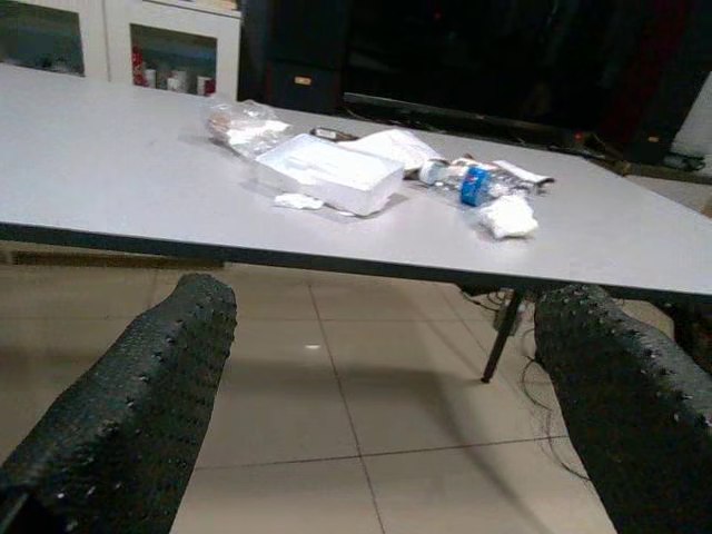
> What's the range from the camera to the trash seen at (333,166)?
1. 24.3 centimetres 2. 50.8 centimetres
2
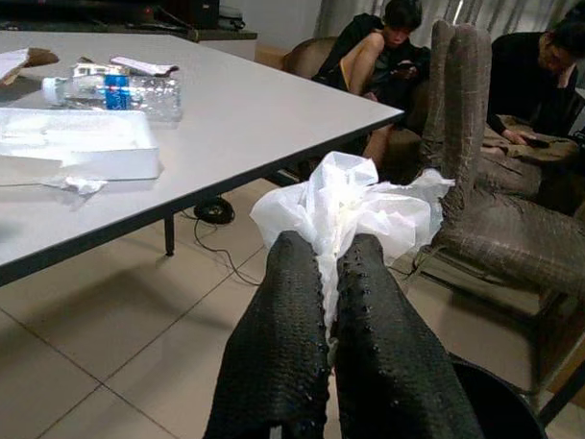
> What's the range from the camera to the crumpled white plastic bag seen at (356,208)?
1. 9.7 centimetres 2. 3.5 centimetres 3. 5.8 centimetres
1
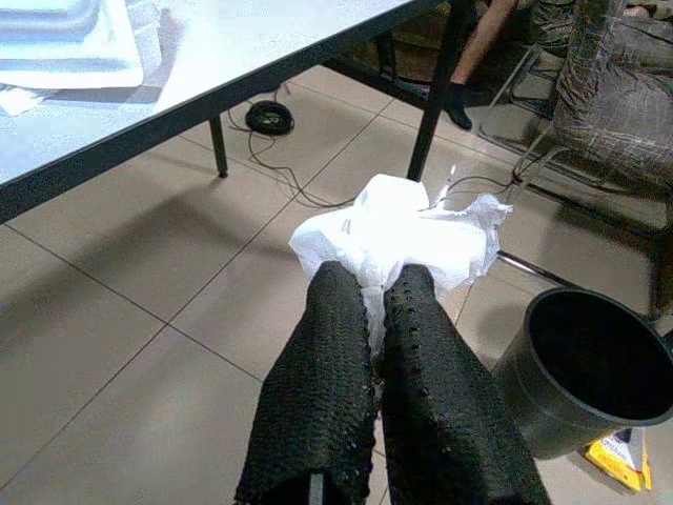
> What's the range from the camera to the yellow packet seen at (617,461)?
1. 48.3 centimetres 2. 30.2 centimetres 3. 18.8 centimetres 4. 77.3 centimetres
4
